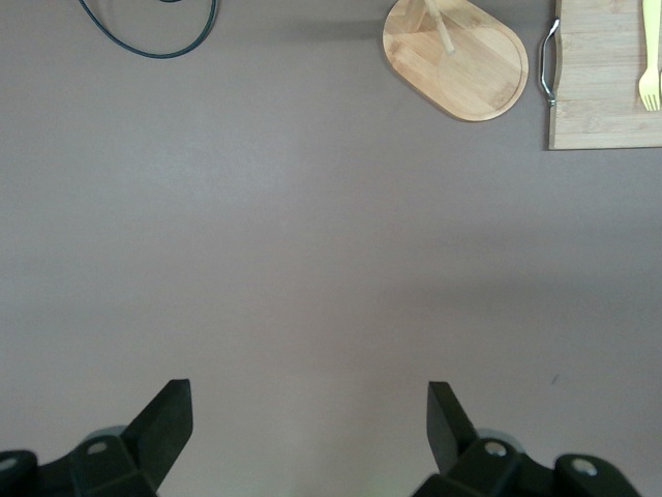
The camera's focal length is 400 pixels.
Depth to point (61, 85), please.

Around 59.9 cm

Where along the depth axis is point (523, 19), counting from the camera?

Around 56.0 cm

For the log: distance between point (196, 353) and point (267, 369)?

Around 12.0 cm

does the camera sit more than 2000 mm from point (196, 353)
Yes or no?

No

